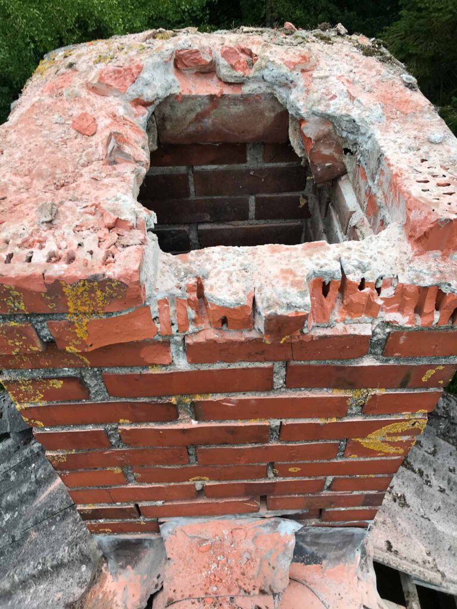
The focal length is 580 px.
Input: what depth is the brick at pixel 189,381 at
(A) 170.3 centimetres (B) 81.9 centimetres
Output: B
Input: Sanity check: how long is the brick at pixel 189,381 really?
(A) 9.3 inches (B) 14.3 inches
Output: A
